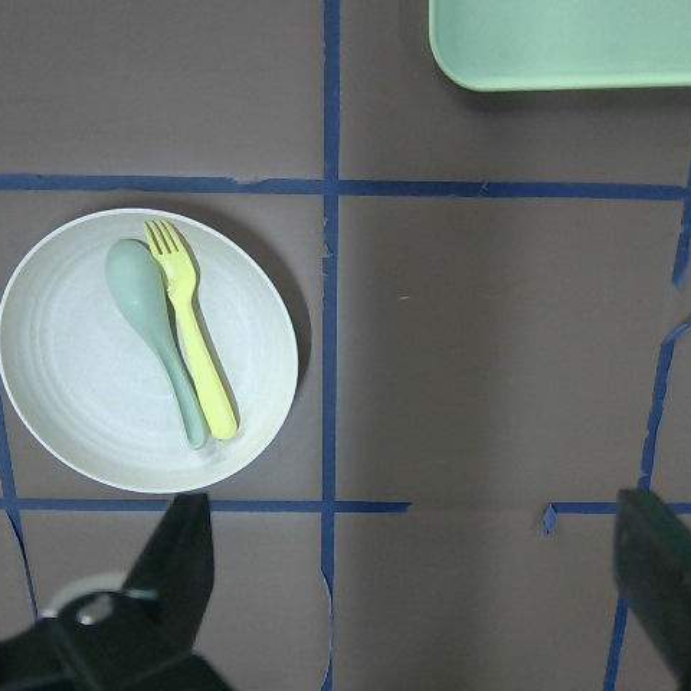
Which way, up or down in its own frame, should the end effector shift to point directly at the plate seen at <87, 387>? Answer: To aim directly at the plate seen at <87, 387>, the end effector must shift, in its own frame, down.
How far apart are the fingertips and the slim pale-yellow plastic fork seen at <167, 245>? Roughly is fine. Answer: It measures 327 mm.
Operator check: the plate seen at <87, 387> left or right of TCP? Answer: Going by the photo, left.
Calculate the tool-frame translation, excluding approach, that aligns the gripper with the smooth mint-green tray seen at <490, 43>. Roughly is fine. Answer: It's 60 mm right and 166 mm up in the gripper's frame.
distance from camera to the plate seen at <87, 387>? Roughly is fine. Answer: Roughly 472 mm from the viewpoint.
